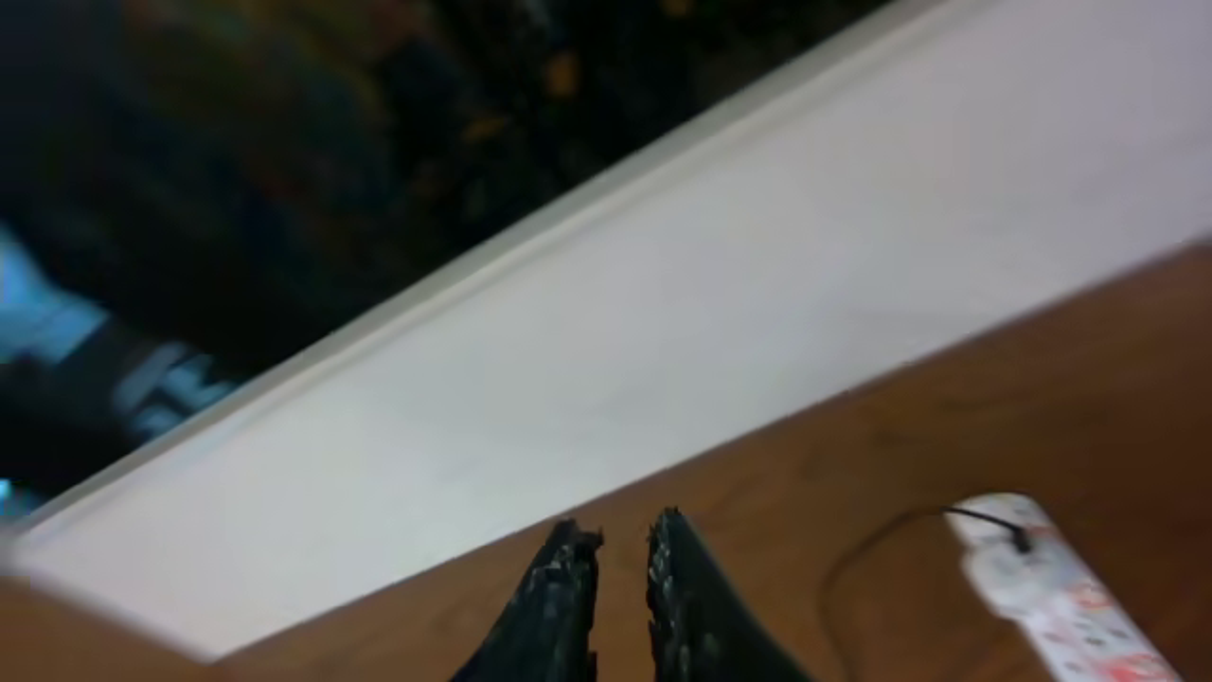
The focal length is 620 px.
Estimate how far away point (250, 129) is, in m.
1.03
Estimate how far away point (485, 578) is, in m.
0.85
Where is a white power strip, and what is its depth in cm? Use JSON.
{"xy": [1042, 590], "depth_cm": 46.5}
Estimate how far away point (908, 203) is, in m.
0.62
